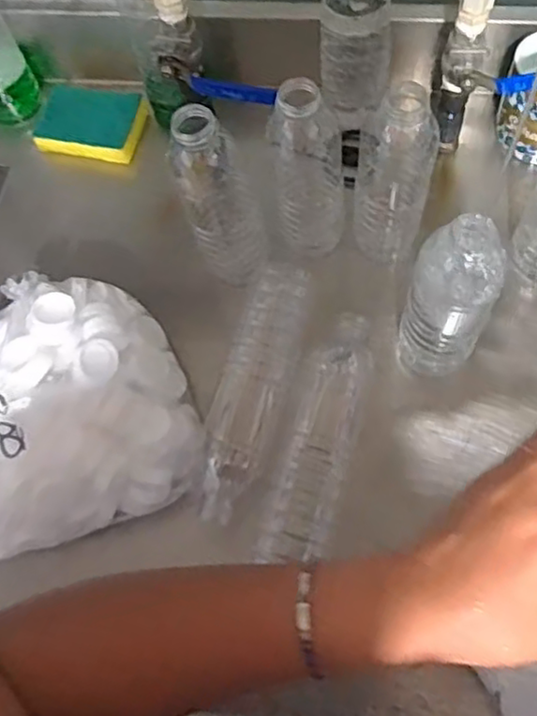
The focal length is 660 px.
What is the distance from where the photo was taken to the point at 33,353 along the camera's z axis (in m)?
0.51

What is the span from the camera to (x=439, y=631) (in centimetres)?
33.3

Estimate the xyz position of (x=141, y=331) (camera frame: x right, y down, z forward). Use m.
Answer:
(-0.104, -0.027, 0.564)

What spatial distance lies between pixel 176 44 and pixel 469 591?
1.505 feet

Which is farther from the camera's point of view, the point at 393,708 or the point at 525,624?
the point at 393,708

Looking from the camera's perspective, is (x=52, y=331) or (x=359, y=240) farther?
(x=359, y=240)

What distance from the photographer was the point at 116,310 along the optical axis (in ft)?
1.81

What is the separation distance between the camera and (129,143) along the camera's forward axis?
0.66 meters

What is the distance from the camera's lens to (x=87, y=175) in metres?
0.74

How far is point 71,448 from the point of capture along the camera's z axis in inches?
20.42

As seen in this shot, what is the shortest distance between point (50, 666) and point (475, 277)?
1.019 feet

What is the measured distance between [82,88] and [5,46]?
0.09 m

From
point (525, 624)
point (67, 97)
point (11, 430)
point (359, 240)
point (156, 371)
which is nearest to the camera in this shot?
point (525, 624)

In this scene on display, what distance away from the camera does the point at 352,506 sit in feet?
1.79

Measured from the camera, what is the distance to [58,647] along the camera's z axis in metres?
0.37

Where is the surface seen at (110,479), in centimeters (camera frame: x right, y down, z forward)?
(-11.4, 8.1, 52.4)

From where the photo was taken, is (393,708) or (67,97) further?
(67,97)

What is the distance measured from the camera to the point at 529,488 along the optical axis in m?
0.33

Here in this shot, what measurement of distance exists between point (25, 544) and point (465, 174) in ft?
1.62

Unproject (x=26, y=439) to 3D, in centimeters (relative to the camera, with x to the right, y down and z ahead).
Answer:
(-16.9, 5.0, 50.1)

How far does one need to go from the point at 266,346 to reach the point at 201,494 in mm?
124

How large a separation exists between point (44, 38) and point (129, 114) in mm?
142

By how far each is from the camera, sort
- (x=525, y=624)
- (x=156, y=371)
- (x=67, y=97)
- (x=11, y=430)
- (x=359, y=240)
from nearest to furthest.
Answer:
(x=525, y=624), (x=11, y=430), (x=156, y=371), (x=359, y=240), (x=67, y=97)
